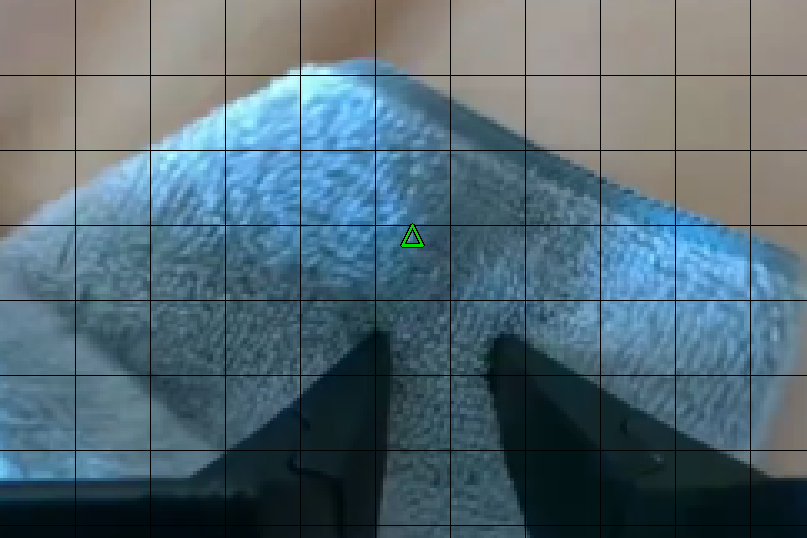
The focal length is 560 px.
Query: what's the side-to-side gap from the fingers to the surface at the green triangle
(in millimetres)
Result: left 8 mm
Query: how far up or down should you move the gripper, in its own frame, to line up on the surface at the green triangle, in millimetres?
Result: up 26 mm
